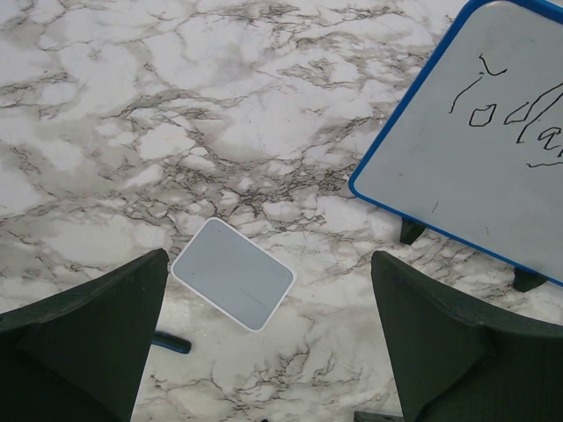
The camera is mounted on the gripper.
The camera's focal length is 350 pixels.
What depth would a depth sensor at the camera report for the spot at (61, 354)? I need it in inches.
3.1 inches
the depth at the spot at (470, 176)? I need it in inches.
11.6 inches
In this image, which is closer: the spot at (250, 295) or the spot at (482, 32)?
the spot at (482, 32)
Which sits in front relative to the camera, the spot at (384, 240) or the spot at (528, 73)?
the spot at (528, 73)
How far does the spot at (200, 401) lie from the point of view of this shot? I need it in inches.
12.2 inches
Please estimate how far the spot at (250, 295) lies from the spot at (528, 73). I need it in inches.
10.6 inches
